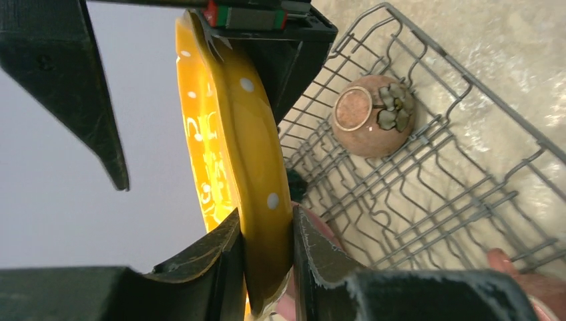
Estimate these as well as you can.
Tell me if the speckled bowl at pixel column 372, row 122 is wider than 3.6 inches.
Yes.
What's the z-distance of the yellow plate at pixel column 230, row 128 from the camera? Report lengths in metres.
0.110
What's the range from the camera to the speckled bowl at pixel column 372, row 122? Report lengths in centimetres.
39.6
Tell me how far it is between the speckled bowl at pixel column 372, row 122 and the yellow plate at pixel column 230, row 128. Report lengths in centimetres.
32.1
